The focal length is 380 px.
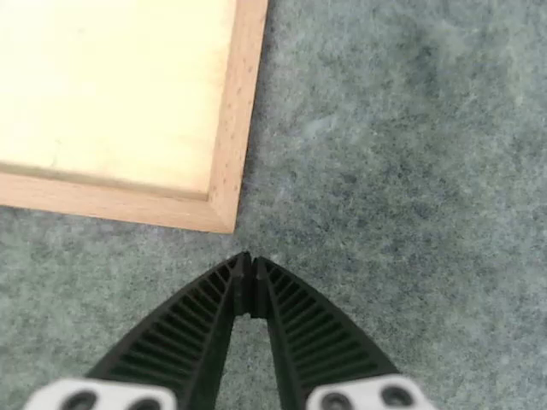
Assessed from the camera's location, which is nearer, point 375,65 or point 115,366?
point 115,366

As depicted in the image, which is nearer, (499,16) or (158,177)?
(158,177)

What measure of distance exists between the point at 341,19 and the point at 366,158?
5.2 centimetres

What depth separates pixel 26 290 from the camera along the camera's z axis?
0.411 feet

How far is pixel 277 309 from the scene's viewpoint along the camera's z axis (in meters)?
0.102

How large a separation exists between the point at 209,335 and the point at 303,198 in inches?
2.58

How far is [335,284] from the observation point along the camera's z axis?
14.6 centimetres

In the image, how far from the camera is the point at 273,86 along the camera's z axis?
139 mm

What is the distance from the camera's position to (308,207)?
14.2 cm

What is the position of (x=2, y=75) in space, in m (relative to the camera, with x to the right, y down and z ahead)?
(-0.089, -0.041, 0.121)

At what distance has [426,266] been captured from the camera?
152mm

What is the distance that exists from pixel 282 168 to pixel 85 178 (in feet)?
0.217

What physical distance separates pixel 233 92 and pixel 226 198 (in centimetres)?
3.7

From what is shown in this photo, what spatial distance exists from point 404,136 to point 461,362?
9.5cm

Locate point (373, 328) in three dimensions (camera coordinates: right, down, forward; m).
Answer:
(0.035, 0.048, 0.149)

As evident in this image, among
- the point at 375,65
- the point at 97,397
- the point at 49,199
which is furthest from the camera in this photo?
the point at 375,65

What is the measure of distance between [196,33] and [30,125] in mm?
62

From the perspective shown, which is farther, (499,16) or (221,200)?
(499,16)

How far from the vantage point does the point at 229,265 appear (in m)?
0.121

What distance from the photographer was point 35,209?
0.125 meters

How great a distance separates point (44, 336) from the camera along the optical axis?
0.127m

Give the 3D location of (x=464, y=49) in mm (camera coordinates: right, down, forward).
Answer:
(71, -61, 152)

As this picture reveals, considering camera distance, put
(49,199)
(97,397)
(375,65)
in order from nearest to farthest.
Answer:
1. (97,397)
2. (49,199)
3. (375,65)
